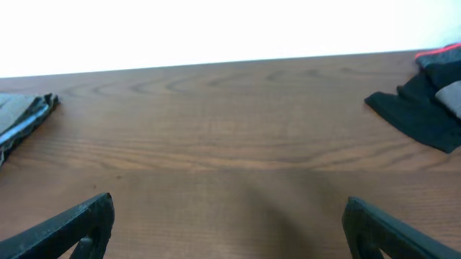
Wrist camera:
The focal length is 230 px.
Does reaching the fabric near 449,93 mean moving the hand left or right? right
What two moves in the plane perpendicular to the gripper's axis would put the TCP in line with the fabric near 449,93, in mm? 344 millimetres right, 30 millimetres down
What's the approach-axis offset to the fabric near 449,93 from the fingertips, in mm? around 284 millimetres
